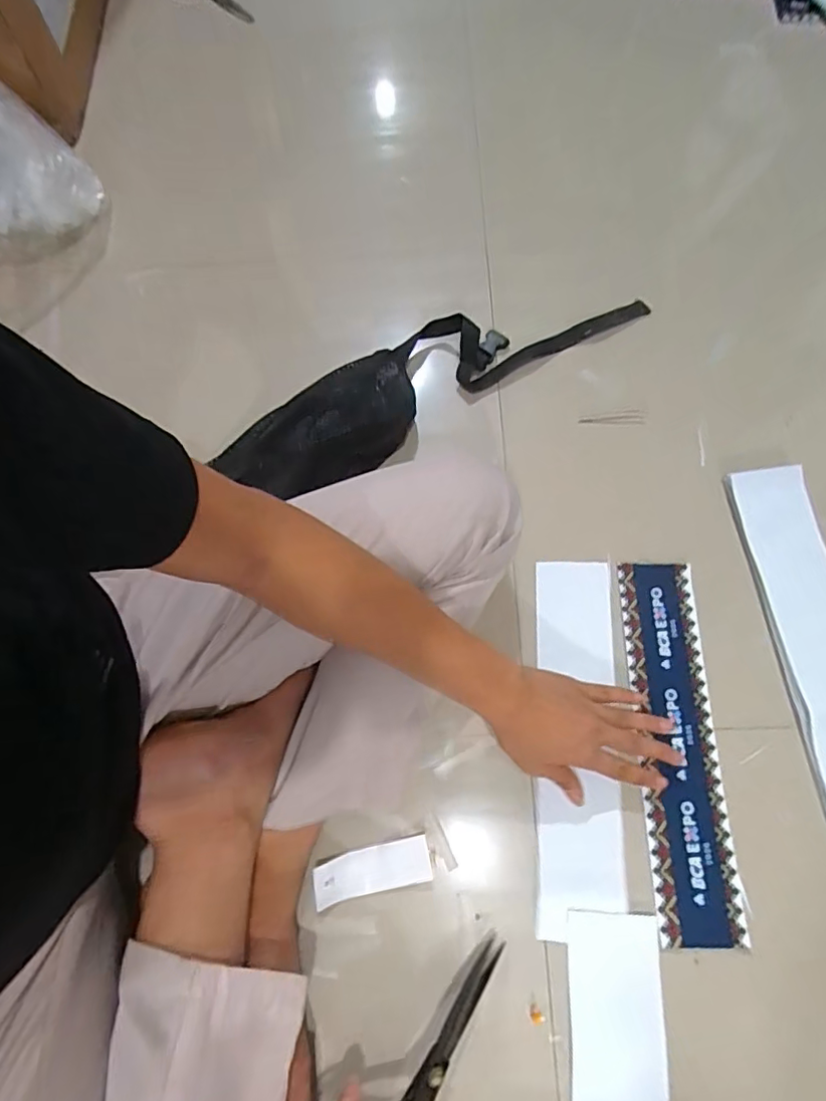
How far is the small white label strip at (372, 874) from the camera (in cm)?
50.1
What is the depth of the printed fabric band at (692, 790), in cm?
54.5
